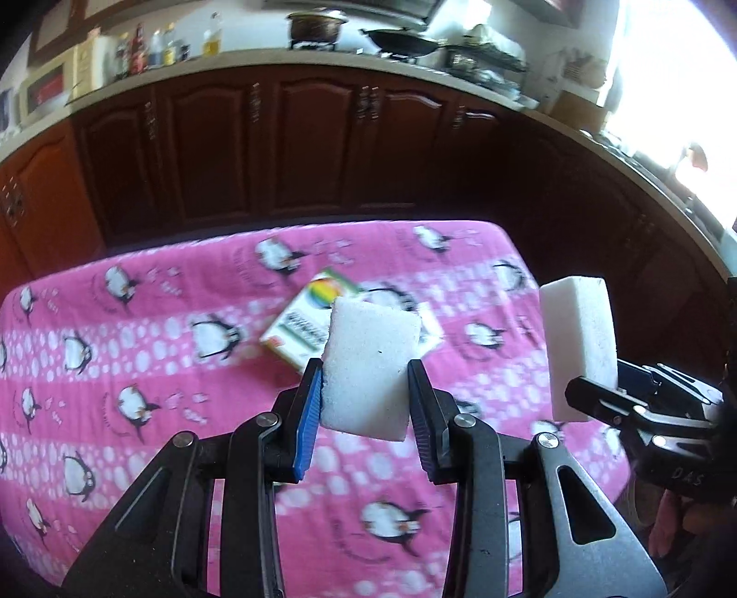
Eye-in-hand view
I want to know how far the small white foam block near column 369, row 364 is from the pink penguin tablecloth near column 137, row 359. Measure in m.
Best guess: 0.262 meters.
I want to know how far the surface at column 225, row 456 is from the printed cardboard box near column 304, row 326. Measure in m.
Best guess: 0.188 meters.
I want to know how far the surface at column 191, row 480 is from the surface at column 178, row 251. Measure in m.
Best guess: 0.284 meters.
